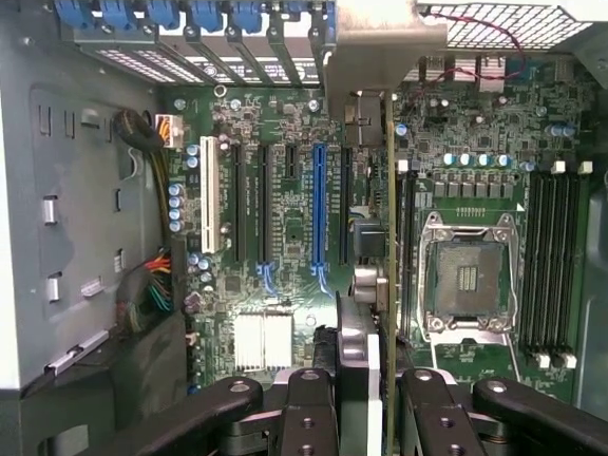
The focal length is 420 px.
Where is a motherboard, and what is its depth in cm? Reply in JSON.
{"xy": [272, 187], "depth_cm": 31.5}
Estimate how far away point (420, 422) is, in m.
0.083
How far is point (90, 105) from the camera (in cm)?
22.8
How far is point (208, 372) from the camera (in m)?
0.330
